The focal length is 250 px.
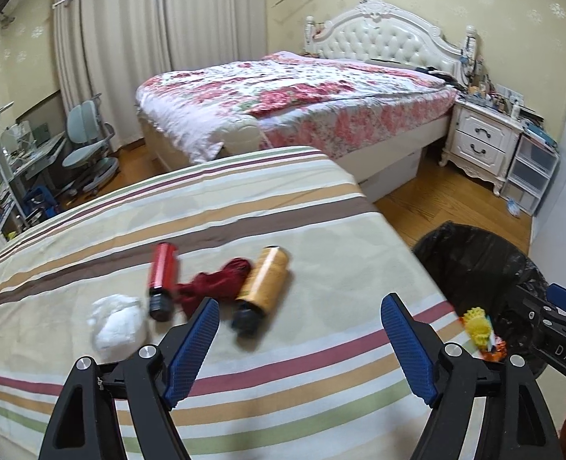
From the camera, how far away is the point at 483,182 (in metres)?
1.411

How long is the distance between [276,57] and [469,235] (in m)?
2.333

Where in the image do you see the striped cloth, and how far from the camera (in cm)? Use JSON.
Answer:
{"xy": [296, 389], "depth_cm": 13.1}

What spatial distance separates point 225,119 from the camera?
56.5cm

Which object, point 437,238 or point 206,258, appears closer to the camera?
point 206,258

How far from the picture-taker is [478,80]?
1.219m

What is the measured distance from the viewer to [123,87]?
6.076 ft

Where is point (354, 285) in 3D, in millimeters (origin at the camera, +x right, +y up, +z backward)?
(56, -44, -189)

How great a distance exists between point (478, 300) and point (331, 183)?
31.6 centimetres

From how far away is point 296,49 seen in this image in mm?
2530

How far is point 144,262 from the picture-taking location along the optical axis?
0.723ft

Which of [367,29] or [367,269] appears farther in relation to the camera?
[367,29]

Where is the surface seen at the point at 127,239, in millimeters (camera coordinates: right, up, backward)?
(-182, -9, -250)

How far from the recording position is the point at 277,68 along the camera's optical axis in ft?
4.764

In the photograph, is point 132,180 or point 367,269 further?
point 132,180

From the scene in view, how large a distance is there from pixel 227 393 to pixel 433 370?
0.409 ft

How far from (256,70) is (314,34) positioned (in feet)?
4.926

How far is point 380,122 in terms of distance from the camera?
86.9 centimetres
